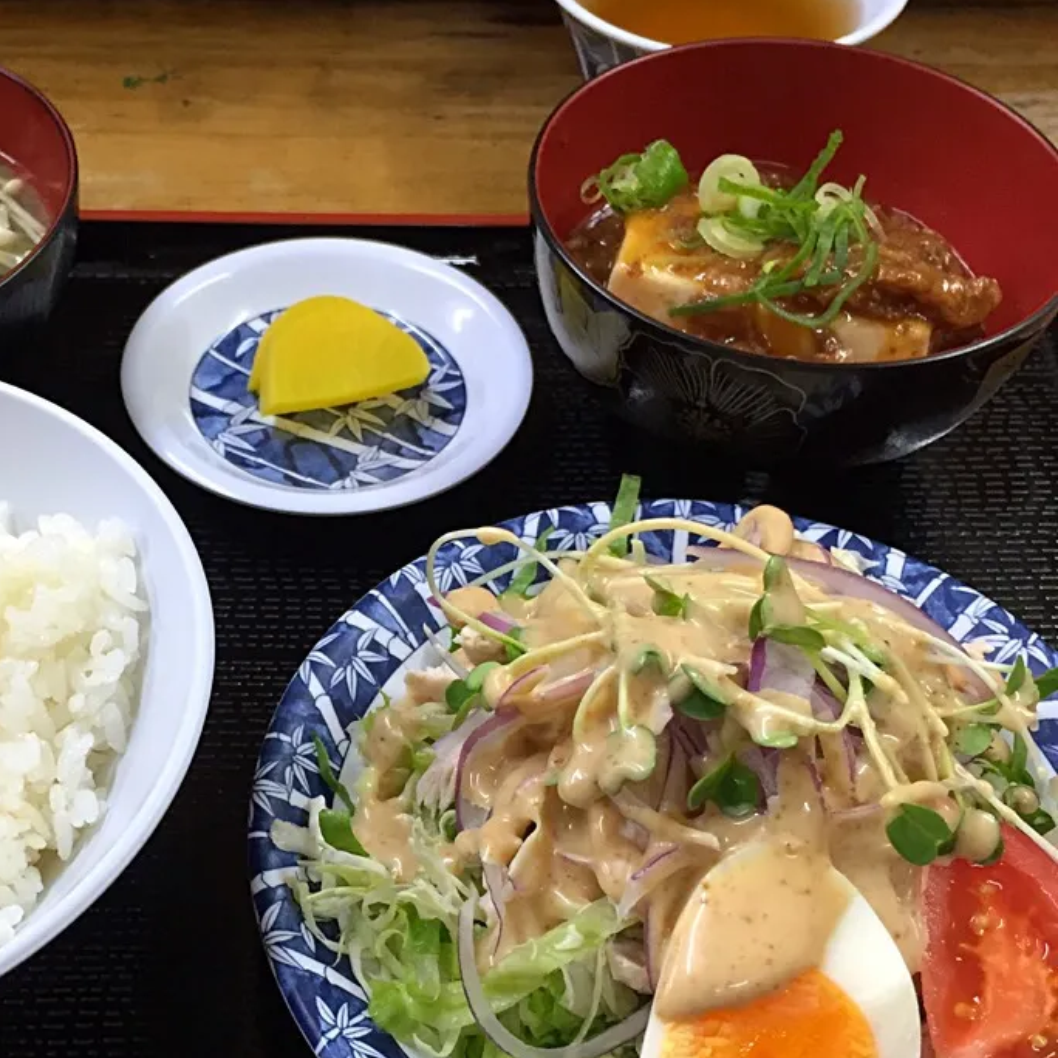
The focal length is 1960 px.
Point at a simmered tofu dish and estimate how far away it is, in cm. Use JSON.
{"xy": [775, 259], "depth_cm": 40.0}
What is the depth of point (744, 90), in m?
0.441
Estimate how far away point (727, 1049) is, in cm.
32.2
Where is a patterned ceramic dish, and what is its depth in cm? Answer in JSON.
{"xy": [341, 440], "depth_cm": 44.2}
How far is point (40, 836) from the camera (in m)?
0.340
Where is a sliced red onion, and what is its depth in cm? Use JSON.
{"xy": [834, 585], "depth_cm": 36.1}
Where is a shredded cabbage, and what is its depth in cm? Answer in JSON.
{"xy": [432, 981], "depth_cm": 33.9}
